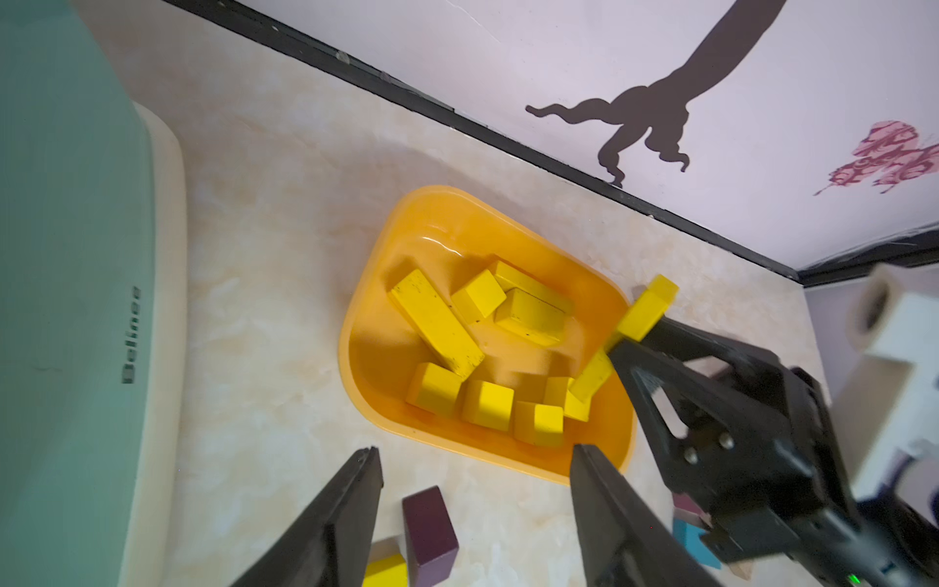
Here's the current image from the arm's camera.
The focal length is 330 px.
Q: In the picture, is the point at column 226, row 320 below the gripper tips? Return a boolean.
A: False.
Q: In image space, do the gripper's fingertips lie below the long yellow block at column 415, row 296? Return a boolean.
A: True.
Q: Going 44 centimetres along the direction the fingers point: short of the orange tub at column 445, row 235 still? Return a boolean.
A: false
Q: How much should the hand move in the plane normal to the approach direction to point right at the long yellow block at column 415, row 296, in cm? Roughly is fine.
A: To center the long yellow block at column 415, row 296 on the tool axis, the gripper moves 5 centimetres left and 4 centimetres down.
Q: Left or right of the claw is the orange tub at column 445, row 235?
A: Left, no doubt.
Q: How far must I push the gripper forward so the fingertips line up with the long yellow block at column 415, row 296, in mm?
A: Close to 166 millimetres.
